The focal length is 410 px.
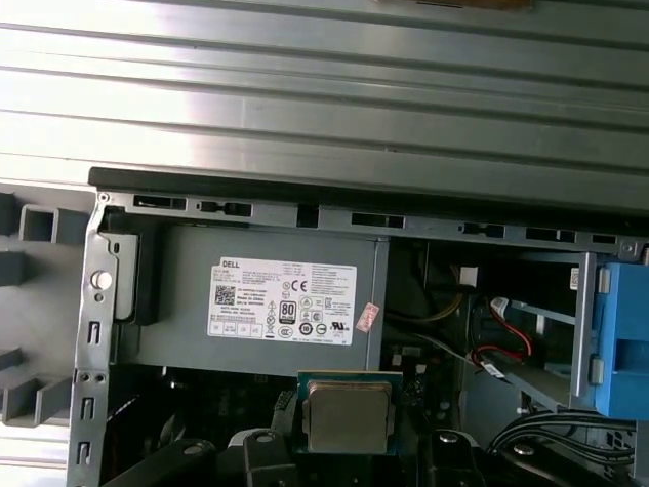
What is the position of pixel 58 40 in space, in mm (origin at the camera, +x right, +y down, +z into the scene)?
(-247, -189, 376)

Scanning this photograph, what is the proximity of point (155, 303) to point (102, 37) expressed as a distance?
0.302 m

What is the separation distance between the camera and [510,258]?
309mm

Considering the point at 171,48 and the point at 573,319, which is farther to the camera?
the point at 171,48

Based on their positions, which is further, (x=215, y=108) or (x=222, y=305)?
(x=215, y=108)

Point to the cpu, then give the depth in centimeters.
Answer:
[347, 415], 14.8 centimeters

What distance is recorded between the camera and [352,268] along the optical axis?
218 millimetres

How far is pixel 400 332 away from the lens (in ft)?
1.190

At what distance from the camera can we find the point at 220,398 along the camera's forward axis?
0.355 metres

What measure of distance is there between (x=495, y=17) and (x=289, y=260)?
33.0 centimetres

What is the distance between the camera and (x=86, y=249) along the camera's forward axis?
202 millimetres

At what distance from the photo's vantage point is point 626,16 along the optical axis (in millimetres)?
384

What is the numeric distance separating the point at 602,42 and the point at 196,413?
50.9 centimetres

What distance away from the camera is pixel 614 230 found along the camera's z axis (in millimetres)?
211

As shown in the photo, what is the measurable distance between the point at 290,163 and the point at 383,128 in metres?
0.092

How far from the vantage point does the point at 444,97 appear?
0.380 m

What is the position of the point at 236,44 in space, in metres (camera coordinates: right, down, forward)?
(-0.082, -0.185, 0.378)
